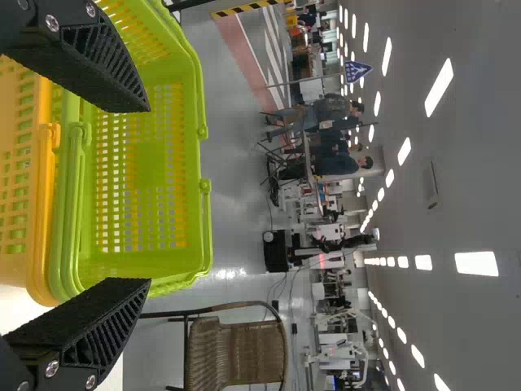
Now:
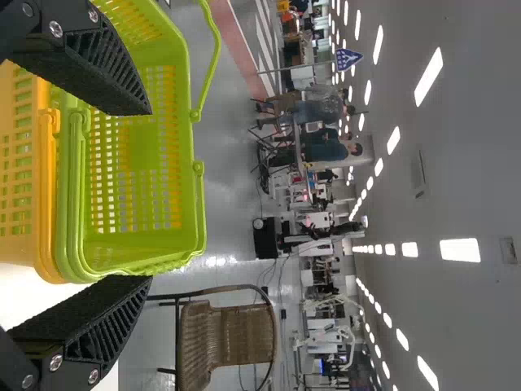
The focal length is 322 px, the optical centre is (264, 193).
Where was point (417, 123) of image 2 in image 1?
[428, 134]
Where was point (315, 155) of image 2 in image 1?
[325, 169]
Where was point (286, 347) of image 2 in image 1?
[297, 363]
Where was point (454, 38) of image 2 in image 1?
[464, 49]
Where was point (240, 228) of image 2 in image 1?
[250, 241]
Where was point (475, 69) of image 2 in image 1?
[486, 79]
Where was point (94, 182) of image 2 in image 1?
[99, 201]
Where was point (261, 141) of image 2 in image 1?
[271, 153]
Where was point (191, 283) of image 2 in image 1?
[200, 298]
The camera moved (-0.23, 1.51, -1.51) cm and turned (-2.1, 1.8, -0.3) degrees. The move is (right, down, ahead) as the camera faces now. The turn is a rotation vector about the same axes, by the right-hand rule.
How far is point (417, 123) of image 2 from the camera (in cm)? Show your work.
Match in image 1: (428, 134)
Lens distortion: small
With the camera's turn undone = (428, 134) rotated by (2.1, -1.8, 0.3) degrees = (417, 124)
Parallax in y = 124 - 123 = 1 px, too small to triangulate
Estimated depth ~ 512.8 cm
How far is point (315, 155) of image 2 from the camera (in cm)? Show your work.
Match in image 1: (325, 169)
Lens distortion: small
With the camera's turn undone = (325, 169) rotated by (2.1, -1.8, 0.3) degrees = (315, 158)
Parallax in y = 158 - 155 = 3 px, too small to triangulate
Estimated depth ~ 564.1 cm
